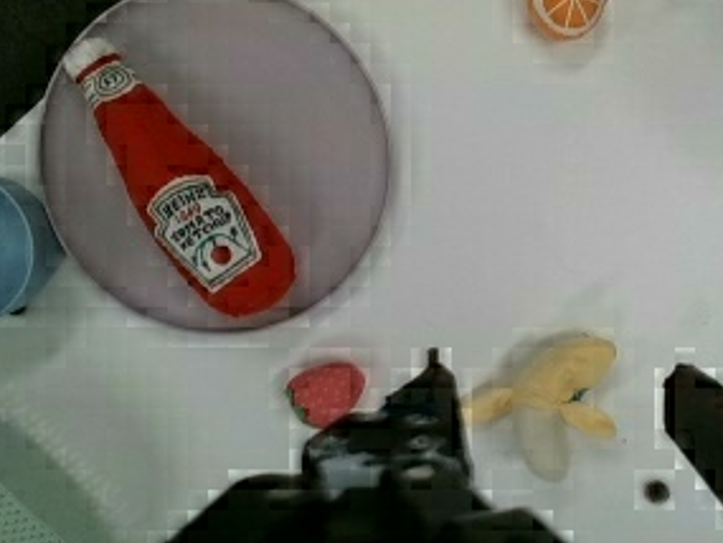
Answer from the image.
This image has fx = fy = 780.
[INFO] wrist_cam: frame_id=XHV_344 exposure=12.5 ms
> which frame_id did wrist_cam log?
The logged frame_id is XHV_344.
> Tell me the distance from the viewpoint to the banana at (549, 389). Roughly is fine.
roughly 54 cm
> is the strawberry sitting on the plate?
No, the strawberry is on the white surface below the plate.
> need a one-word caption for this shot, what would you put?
Playfood
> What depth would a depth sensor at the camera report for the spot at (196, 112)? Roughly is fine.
roughly 56 cm
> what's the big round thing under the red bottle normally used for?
Serving or holding food
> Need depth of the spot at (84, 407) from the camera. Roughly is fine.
roughly 57 cm
